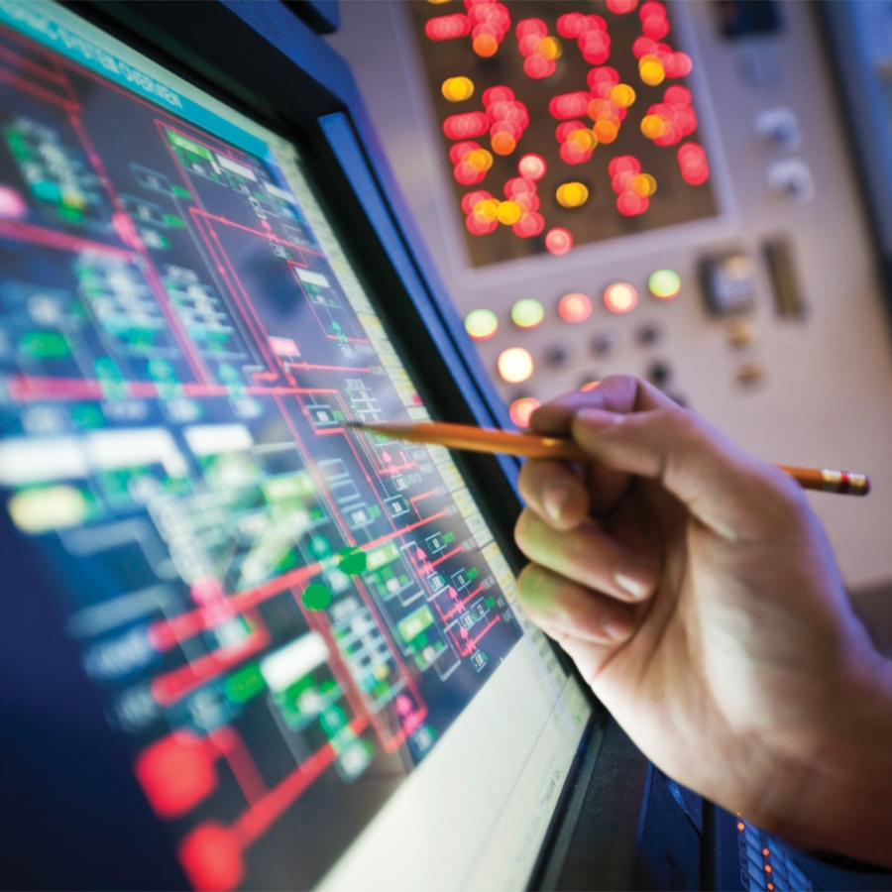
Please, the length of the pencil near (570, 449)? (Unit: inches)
Around 6.7 in, longest side.
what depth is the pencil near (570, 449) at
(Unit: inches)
About 12.3 in.
